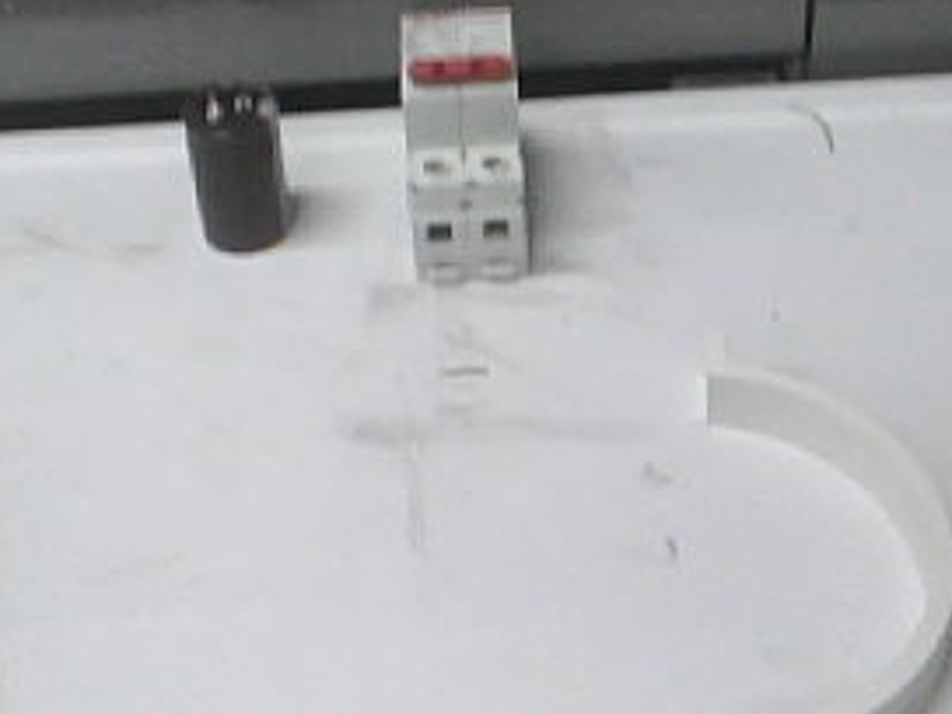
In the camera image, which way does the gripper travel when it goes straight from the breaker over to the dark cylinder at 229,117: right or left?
Left

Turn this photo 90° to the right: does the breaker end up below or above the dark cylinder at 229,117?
Below

